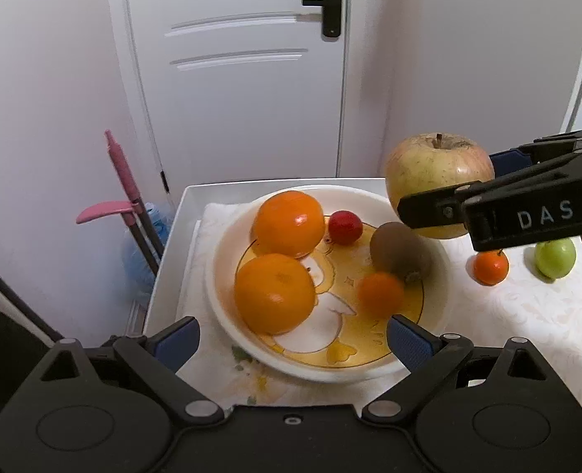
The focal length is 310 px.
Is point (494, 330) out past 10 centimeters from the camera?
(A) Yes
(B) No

(A) Yes

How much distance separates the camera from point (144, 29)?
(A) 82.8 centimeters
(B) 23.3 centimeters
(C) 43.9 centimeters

(A) 82.8 centimeters

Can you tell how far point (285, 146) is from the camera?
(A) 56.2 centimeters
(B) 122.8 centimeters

(B) 122.8 centimeters

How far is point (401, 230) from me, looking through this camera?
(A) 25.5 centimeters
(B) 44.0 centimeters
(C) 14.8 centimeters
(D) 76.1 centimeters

(A) 25.5 centimeters

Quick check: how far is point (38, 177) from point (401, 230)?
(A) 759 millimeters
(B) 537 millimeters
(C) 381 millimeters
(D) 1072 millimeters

(A) 759 millimeters

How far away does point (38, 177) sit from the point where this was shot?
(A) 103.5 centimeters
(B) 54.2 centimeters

(B) 54.2 centimeters

